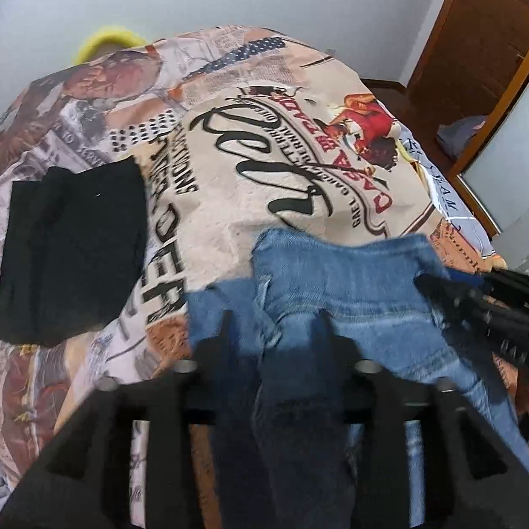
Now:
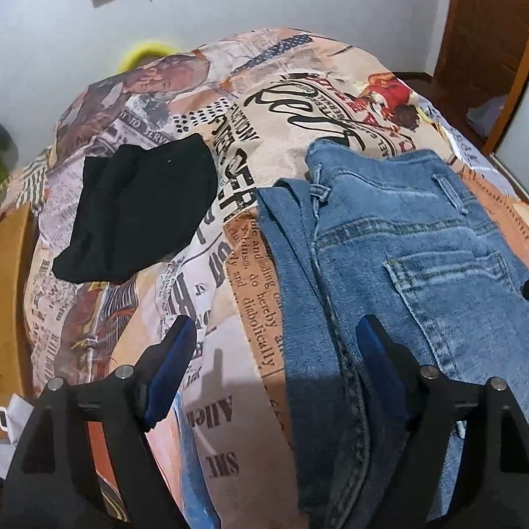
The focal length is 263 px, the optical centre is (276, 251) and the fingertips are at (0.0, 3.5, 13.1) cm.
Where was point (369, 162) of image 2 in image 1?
[339, 260]
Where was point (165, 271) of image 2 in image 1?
[92, 349]
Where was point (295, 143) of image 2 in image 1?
[242, 210]
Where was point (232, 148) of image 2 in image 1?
[164, 197]
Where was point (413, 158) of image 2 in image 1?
[396, 246]
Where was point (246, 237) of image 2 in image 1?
[174, 352]
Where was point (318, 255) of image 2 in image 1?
[257, 438]
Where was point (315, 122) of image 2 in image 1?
[272, 171]
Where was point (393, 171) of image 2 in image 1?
[369, 274]
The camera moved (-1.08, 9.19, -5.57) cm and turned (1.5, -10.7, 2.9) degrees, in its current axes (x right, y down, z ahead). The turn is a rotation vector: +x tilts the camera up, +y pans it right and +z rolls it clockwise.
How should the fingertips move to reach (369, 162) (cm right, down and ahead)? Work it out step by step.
Same point in image 1: (339, 260)
Lens distortion: too large to triangulate
Estimated depth ≈ 21.9 cm
Right of the camera ≈ 8.4 cm
Down from the camera ≈ -8.1 cm
Offset = (right, down, depth) - fingertips = (8.4, -8.1, 21.9) - (0.0, 3.5, 13.1) = (8.4, -11.6, 8.8) cm
Between the fingers? no
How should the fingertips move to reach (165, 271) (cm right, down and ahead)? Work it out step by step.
Same point in image 1: (92, 349)
Lens distortion: too large to triangulate
Estimated depth ≈ 29.2 cm
Right of the camera ≈ -13.3 cm
Down from the camera ≈ 2.3 cm
Offset = (right, down, depth) - fingertips = (-13.3, 2.3, 29.2) - (0.0, 3.5, 13.1) = (-13.3, -1.2, 16.1) cm
Between the fingers? no
